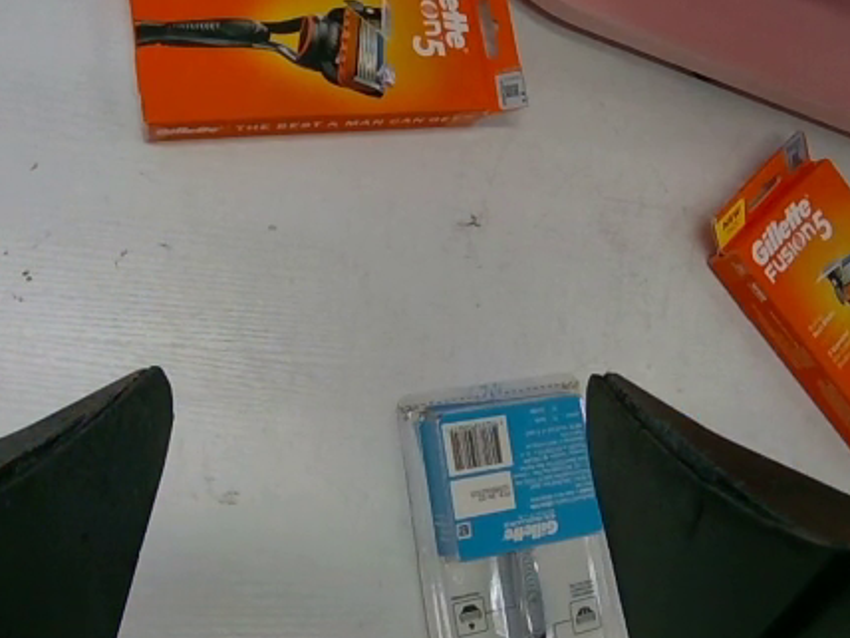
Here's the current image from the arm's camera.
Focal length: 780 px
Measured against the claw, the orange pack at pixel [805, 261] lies right.
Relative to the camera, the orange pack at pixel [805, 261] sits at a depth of 45 centimeters.
